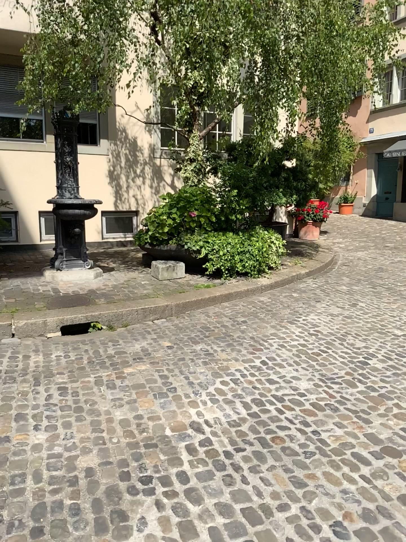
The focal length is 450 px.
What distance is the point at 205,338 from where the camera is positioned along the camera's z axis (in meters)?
4.09

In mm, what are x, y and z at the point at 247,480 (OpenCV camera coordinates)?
(205, 995, 2131)

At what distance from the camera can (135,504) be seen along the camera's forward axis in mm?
1957

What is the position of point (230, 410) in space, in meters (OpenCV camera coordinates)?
(0.16, 0.87, 2.77)

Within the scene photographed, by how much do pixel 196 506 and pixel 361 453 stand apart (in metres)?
0.95

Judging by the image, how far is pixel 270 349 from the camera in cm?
383

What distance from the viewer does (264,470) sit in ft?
7.24

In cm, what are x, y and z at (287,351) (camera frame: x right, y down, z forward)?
(70, 69, 378)

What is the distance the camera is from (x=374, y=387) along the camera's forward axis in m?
3.13

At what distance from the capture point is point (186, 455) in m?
2.31

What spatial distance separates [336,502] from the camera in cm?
200

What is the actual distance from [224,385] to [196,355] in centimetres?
58

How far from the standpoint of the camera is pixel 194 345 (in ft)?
12.8

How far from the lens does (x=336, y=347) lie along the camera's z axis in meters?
3.91

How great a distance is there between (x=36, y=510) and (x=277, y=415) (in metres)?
1.42
